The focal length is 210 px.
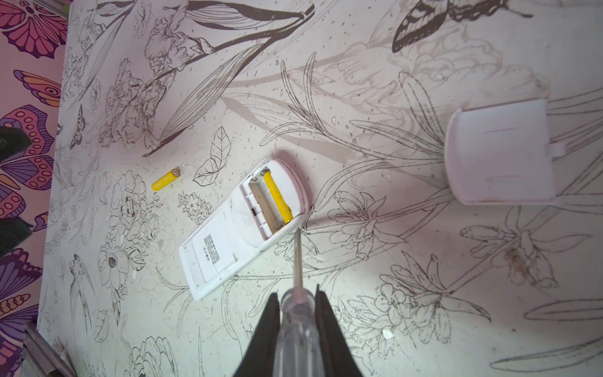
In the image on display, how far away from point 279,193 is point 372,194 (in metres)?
0.067

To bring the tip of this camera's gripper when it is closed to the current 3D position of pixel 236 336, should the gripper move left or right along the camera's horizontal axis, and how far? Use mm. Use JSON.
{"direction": "left", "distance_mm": 53}

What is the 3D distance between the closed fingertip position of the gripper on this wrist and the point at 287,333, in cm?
2.5

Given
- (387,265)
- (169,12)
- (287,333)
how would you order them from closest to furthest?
(287,333) → (387,265) → (169,12)

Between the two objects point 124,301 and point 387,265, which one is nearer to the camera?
point 387,265

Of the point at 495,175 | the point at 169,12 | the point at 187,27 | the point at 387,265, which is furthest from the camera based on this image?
the point at 169,12

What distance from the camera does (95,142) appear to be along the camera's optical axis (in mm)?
376

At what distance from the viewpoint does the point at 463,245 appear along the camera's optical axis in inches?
4.65

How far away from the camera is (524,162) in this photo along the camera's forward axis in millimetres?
107

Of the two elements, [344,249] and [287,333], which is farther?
[344,249]

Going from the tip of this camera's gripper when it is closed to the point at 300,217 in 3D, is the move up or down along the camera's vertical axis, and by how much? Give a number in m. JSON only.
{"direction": "up", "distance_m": 0.027}

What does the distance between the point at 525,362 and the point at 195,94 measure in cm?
32.2

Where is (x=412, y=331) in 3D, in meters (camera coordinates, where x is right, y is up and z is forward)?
(0.070, -0.083, 0.127)

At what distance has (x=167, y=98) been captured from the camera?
0.273 metres

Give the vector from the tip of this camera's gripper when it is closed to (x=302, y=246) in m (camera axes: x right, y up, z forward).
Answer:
(0.006, 0.004, 0.072)

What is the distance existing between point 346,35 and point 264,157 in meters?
0.110

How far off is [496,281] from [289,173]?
135 millimetres

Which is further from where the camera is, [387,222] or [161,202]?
[161,202]

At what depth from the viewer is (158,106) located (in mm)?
284

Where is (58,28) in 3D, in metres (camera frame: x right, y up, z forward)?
(-0.610, 0.372, 0.544)

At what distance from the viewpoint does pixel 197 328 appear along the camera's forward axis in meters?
0.217

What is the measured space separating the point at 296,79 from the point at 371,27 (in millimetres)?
64

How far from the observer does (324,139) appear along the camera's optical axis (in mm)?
163

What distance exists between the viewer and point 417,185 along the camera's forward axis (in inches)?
5.15

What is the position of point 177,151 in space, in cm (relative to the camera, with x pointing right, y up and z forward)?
(-14.1, 3.5, 25.4)

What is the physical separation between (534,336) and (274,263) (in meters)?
0.152

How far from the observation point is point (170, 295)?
24.2 centimetres
